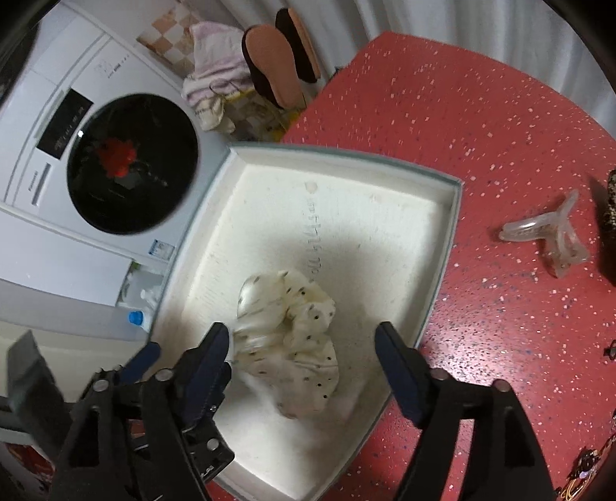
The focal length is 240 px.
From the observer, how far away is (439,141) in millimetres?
175

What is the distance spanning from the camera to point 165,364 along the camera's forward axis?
0.206 m

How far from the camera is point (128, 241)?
2.287 ft

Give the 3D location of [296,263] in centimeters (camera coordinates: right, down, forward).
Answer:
(-0.9, 1.0, 18.4)

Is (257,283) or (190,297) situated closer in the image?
(257,283)

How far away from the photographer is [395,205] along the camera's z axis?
17.0 centimetres

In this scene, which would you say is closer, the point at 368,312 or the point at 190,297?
the point at 368,312

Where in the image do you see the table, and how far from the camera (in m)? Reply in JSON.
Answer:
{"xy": [482, 134], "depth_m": 0.161}

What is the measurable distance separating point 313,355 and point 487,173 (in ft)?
0.643

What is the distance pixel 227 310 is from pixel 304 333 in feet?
0.303

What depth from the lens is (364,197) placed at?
18.1 centimetres

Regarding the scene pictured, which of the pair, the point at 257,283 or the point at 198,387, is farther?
the point at 257,283

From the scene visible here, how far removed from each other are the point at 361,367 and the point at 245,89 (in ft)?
2.104

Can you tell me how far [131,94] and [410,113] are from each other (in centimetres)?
75.9

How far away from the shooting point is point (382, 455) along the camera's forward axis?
0.121 metres

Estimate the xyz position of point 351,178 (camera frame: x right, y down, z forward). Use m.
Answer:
(0.035, -0.058, 0.186)

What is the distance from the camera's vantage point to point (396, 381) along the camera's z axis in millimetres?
81

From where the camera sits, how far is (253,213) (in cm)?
21.7
